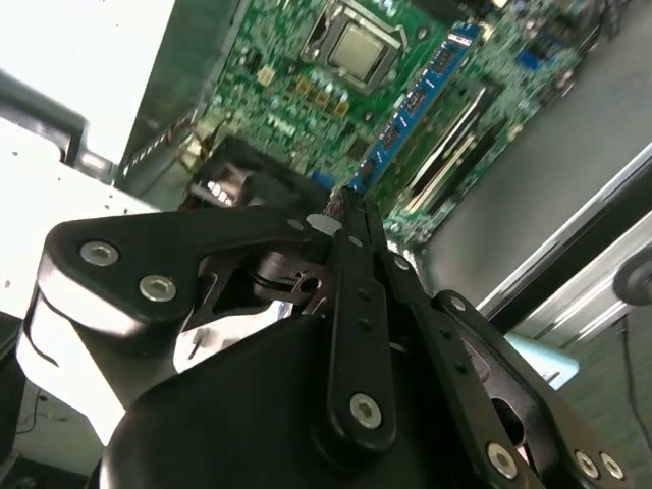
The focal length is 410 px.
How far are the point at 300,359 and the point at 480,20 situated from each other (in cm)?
31.0

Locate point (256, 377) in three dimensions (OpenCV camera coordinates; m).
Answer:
(-0.012, 0.024, 0.070)

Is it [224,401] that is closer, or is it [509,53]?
[224,401]

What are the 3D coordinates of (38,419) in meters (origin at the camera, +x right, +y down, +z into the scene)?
(-1.335, 0.830, 1.859)

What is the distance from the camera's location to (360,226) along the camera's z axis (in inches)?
5.42

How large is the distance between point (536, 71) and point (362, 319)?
0.321m

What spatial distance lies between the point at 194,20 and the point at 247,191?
0.102 metres

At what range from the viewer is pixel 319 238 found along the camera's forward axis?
123 mm

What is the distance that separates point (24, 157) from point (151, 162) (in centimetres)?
7.6

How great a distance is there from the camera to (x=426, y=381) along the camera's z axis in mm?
84

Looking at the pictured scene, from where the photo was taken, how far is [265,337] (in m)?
0.080

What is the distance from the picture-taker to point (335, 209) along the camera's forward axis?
0.153 metres

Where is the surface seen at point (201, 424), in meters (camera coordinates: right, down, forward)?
(-0.018, 0.027, 0.058)

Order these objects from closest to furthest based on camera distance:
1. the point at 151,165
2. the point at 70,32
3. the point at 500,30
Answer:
the point at 70,32, the point at 151,165, the point at 500,30

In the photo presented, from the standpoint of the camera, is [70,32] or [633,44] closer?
[70,32]

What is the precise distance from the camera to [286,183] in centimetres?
30.2

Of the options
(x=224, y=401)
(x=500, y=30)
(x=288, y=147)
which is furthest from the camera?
(x=288, y=147)

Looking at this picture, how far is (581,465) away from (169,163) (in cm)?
29.1

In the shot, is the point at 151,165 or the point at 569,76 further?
the point at 569,76

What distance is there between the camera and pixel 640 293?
1.450 feet

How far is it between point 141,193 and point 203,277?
190mm

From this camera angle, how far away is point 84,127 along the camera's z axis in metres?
0.216

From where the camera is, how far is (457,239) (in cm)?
35.9
